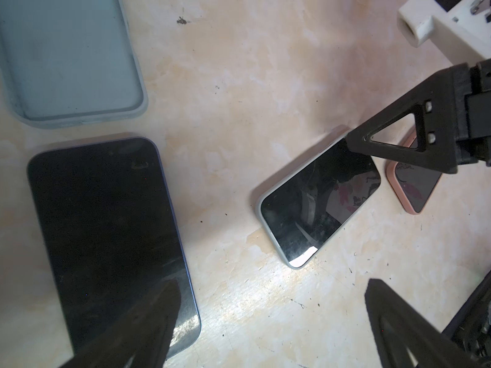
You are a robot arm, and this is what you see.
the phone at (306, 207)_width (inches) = 2.9
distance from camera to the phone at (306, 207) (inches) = 7.8
